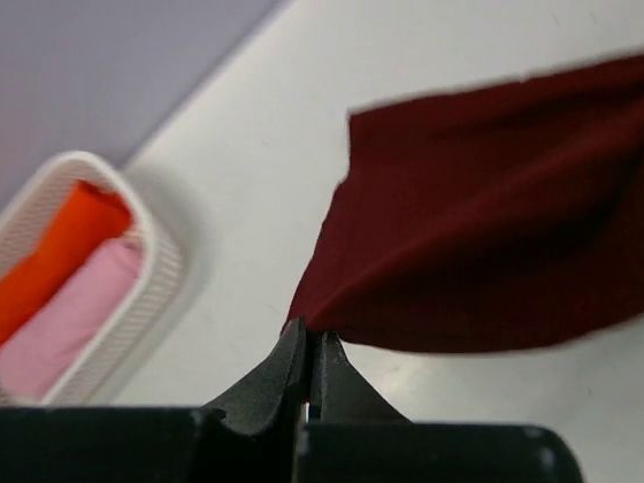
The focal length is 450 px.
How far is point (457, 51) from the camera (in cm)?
50.5
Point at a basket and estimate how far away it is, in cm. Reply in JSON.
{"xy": [12, 238], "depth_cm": 57.4}
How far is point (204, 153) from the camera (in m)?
0.591
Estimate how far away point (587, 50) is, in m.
0.458
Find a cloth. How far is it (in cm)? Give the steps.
Pixel: (48, 344)
Edge pixels: (6, 390), (134, 246)
Span in the image = √((134 - 6)² + (390 - 246)²) = 193 px
Physical span ≈ 24.3 cm
Distance = focal length × physical span / span in the image = 450 × 24.3 / 193 = 56.7 cm
